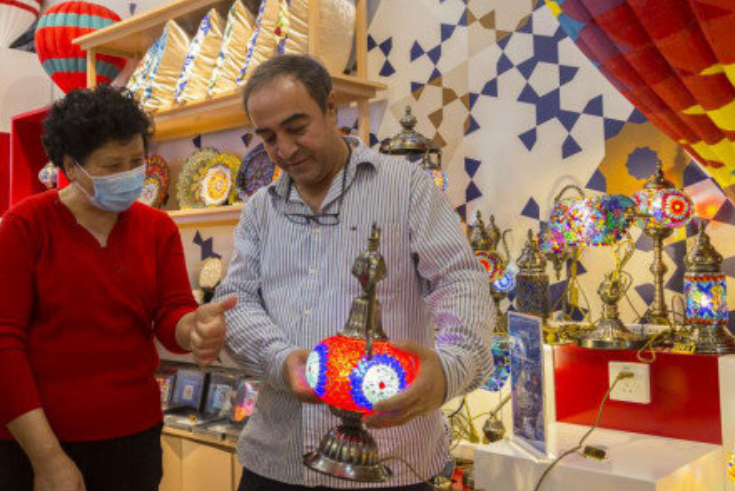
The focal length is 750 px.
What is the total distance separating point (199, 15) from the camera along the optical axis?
10.8 ft

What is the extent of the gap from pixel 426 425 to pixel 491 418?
88cm

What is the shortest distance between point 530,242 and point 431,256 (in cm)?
90

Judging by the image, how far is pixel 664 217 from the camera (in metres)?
2.01

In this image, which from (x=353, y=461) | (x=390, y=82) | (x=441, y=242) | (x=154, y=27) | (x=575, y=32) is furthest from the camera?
(x=154, y=27)

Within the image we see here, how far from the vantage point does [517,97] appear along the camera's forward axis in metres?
2.55

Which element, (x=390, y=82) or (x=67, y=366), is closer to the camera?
(x=67, y=366)

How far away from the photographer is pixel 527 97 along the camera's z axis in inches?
99.6

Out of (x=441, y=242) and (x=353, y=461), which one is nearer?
(x=353, y=461)

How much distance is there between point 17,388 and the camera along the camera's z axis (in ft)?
4.63

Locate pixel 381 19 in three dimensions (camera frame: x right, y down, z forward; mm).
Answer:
(52, -873, 2907)

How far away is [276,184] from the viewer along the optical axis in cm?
152

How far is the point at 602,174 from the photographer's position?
7.85 ft

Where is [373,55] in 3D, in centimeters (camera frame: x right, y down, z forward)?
(2, -74, 293)

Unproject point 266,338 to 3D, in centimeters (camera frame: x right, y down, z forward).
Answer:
(-18, 16, 133)

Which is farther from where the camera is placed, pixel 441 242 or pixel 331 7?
pixel 331 7

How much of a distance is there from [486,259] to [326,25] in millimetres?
1063

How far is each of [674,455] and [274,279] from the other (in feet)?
3.45

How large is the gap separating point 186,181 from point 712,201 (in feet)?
7.08

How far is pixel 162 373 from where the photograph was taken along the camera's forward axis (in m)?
3.59

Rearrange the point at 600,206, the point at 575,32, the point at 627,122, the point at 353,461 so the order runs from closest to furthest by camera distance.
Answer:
the point at 353,461, the point at 575,32, the point at 600,206, the point at 627,122

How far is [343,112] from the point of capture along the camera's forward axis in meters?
2.99

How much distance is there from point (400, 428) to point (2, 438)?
0.82 m
